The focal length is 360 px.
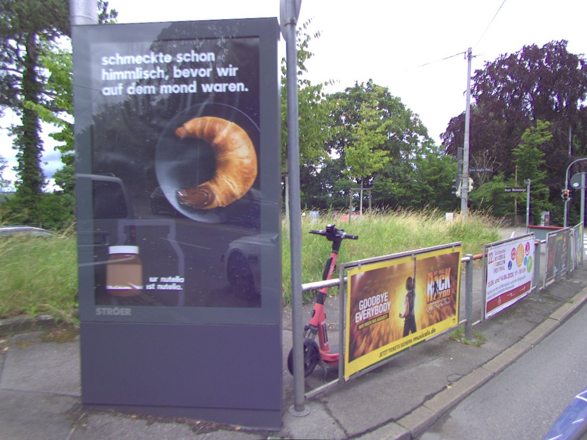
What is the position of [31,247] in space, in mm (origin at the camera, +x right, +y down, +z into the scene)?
(-3641, 363, 5070)

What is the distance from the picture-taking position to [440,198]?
1272 inches

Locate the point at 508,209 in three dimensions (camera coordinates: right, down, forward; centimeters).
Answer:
(1843, -83, 3111)

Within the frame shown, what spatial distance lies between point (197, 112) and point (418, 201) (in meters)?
31.3

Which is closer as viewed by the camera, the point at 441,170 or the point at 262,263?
the point at 262,263

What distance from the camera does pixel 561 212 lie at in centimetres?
3357

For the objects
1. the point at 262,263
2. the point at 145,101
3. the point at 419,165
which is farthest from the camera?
the point at 419,165

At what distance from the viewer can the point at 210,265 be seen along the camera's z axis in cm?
490

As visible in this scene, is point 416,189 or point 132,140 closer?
point 132,140

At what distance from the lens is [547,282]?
6165mm

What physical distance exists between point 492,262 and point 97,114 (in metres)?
4.43

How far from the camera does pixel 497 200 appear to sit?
101 ft

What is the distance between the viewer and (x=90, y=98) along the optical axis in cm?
248

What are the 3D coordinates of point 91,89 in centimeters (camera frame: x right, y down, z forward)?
(-137, -86, 247)

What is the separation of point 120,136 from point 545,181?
37060mm

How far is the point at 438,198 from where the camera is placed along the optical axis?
32.0 metres

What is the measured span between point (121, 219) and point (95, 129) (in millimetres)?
609

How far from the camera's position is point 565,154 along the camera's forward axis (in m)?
31.6

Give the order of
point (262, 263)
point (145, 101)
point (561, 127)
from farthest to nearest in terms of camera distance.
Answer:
point (561, 127) > point (262, 263) > point (145, 101)

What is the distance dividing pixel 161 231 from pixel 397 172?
29815 millimetres

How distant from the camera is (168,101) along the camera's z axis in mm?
2433

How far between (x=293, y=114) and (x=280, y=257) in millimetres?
3453

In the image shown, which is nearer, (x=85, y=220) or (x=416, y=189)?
(x=85, y=220)
